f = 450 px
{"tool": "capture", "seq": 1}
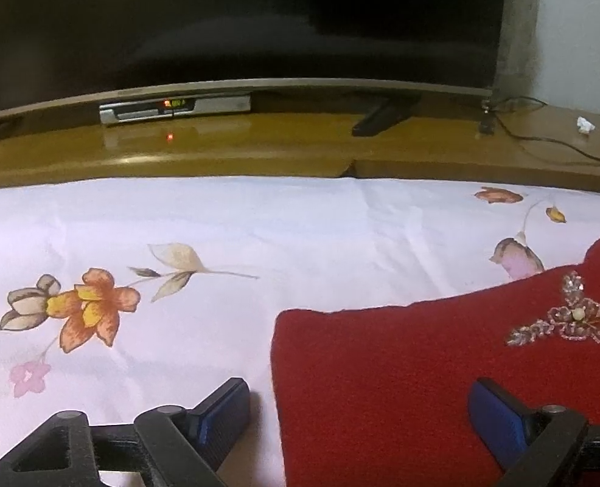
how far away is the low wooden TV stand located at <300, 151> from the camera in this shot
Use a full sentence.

The low wooden TV stand located at <300, 151> lies at roughly 591 mm from the camera.

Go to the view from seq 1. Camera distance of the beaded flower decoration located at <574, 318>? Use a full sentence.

From where the picture was taken, the beaded flower decoration located at <574, 318> is about 175 mm away.

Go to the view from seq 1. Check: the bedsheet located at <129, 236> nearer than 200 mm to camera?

Nope

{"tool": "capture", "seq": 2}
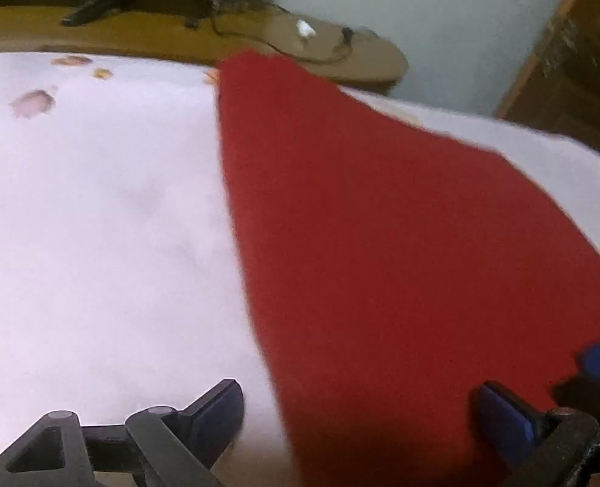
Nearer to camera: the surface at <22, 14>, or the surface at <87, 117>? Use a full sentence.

Comparing the surface at <22, 14> with the surface at <87, 117>, the nearer to the camera is the surface at <87, 117>.

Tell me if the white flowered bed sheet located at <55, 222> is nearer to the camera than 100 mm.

Nope

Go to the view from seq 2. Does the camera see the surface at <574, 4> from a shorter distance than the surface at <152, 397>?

Nope

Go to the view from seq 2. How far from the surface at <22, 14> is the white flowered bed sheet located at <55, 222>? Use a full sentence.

The segment joining the white flowered bed sheet located at <55, 222> and the surface at <22, 14> has a length of 614 mm.

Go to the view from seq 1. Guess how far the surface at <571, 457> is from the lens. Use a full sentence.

The surface at <571, 457> lies at roughly 73 mm from the camera.

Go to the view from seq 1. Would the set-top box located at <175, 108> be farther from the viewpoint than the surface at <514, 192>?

Yep

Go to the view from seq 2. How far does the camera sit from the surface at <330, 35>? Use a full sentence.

Looking through the camera, the surface at <330, 35> is about 871 mm away.

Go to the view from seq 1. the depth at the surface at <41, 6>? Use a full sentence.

Seen from the camera, the surface at <41, 6> lies at a depth of 603 mm.

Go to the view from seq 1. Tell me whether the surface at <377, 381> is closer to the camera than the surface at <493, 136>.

Yep

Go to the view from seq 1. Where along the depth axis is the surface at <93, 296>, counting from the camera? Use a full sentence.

Relative to the camera, the surface at <93, 296> sits at a depth of 204 mm.

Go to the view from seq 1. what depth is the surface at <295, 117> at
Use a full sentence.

The camera sees the surface at <295, 117> at a depth of 690 mm.

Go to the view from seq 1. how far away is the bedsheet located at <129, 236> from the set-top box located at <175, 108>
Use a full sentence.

The real-world distance between the set-top box located at <175, 108> and the bedsheet located at <129, 236> is approximately 507 mm.

